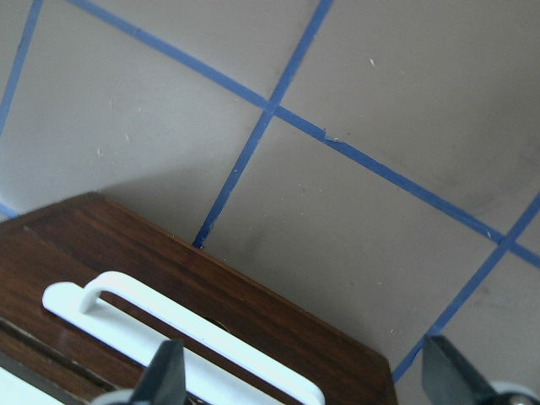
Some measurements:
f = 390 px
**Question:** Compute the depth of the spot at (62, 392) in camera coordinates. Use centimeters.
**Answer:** 20.0

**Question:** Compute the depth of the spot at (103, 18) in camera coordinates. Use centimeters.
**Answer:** 35.8

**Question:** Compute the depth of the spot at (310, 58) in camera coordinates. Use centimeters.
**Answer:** 34.0

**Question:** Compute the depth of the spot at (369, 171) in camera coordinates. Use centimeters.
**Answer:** 35.6

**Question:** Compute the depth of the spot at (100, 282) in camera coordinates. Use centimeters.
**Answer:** 23.6

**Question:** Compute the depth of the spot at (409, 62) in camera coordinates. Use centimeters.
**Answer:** 32.8

